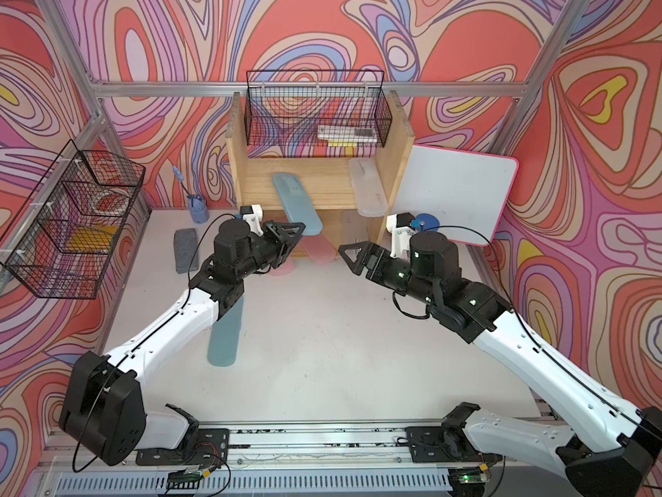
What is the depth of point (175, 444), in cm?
62.1
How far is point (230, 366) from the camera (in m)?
0.88
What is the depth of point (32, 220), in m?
0.68
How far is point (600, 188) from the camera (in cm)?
71.6
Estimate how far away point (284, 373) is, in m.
0.86
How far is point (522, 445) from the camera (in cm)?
52.2
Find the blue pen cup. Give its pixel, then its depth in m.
(199, 205), 1.127 m
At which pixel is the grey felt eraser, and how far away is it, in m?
(185, 239), 1.105 m
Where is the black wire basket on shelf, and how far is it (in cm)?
(317, 107), 98.2 cm
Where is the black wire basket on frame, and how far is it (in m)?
(60, 244), 0.750 m
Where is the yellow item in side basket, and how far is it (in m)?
(98, 238), 0.726 m
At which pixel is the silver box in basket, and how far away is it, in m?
(335, 134), 0.833 m
